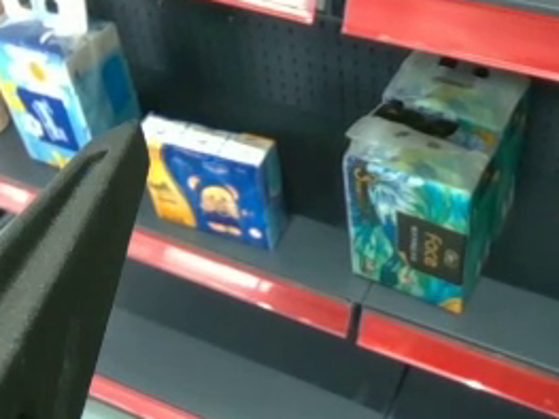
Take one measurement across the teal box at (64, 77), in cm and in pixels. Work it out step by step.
Physical size ~ 14.4 cm
Endpoints: (8, 103), (120, 53)
Size in the image = sqrt((120 - 8)**2 + (103 - 53)**2) = 123 px
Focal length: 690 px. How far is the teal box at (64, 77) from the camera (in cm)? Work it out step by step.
Depth = focal length * physical size / size in the image = 690 * 14.4 / 123 = 80.8 cm
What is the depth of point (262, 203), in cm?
72.4
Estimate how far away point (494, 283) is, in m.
0.746
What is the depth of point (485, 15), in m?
0.448
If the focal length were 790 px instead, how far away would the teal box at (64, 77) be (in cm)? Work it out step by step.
Depth = focal length * physical size / size in the image = 790 * 14.4 / 123 = 92.5 cm
